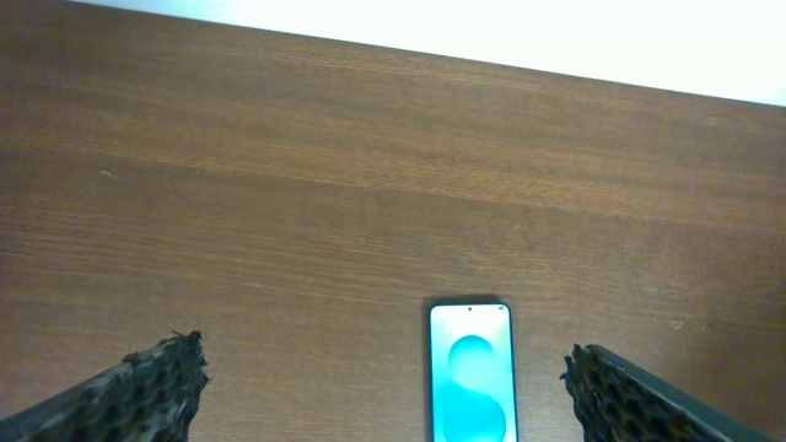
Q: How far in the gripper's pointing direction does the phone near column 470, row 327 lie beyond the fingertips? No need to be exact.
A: 8 inches
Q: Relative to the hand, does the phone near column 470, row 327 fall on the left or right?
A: right
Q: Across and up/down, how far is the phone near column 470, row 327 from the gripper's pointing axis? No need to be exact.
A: 3 inches right / 7 inches down
